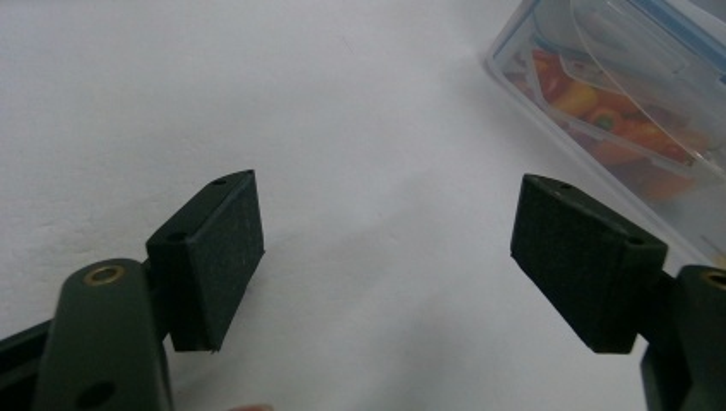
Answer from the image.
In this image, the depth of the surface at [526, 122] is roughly 7.7 inches.
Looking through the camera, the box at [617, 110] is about 6.8 inches away.
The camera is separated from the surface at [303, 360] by 4.2 inches.
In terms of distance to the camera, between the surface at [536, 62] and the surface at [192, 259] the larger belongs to the surface at [536, 62].
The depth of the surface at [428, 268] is 5.3 inches.
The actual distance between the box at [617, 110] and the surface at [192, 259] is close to 7.6 inches.
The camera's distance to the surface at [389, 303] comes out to 4.9 inches.
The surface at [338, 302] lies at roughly 4.7 inches from the camera.
